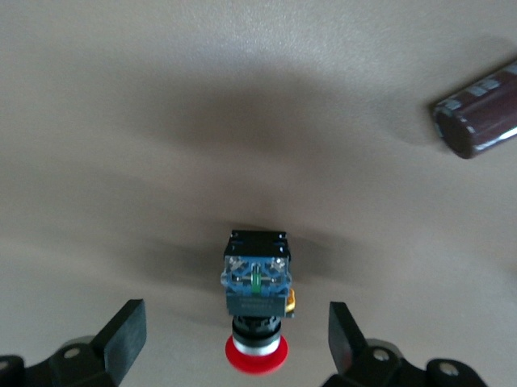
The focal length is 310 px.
Find the dark cylinder and give the pixel.
=> <477, 117>
Give a pixel on a red button, and its distance along the optical axis in cm.
=> <257, 310>, 17.0 cm
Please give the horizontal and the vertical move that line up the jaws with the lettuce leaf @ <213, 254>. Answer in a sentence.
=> I can't answer that: there isn't a lettuce leaf in the photo.
